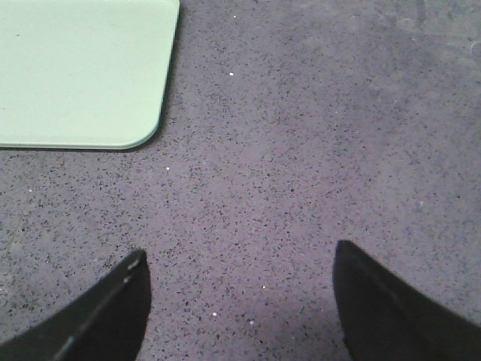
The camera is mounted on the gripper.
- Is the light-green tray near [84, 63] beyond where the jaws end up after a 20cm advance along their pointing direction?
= Yes
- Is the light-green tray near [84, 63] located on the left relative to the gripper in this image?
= Yes
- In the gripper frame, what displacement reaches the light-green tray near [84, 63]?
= Left: 18.3cm; up: 3.7cm; forward: 34.6cm
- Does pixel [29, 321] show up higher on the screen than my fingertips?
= No
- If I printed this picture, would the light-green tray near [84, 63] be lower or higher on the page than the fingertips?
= Higher
